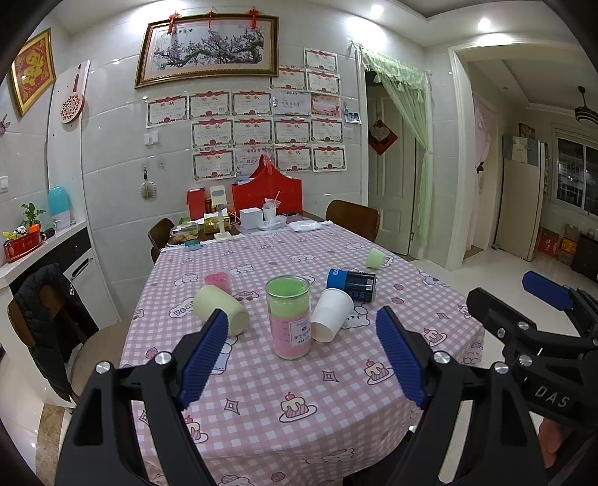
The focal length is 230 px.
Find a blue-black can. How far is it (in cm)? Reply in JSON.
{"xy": [360, 286], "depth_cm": 48.9}
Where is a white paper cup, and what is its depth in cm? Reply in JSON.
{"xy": [333, 309], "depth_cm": 40.2}
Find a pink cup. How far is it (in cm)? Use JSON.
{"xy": [219, 279], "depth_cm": 49.8}
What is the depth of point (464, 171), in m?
1.71
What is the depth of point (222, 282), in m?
0.49
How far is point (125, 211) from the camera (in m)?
1.15
